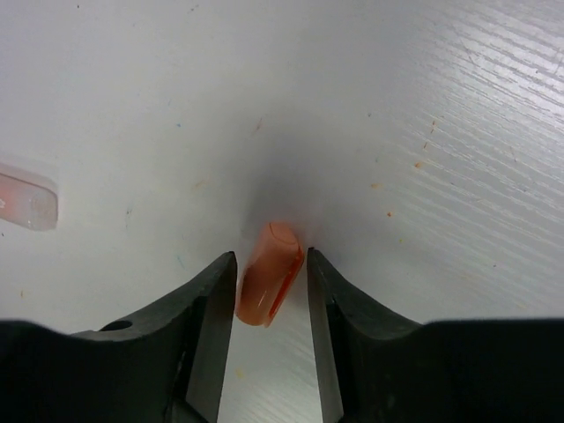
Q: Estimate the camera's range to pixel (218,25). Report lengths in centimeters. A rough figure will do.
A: 14 cm
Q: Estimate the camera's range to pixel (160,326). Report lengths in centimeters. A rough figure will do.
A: 7 cm
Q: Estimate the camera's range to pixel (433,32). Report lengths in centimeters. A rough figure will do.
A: 12 cm
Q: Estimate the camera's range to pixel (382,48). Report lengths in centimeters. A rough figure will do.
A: 13 cm
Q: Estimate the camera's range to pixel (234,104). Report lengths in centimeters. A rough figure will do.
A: 15 cm
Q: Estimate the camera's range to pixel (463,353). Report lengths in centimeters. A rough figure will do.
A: 3 cm
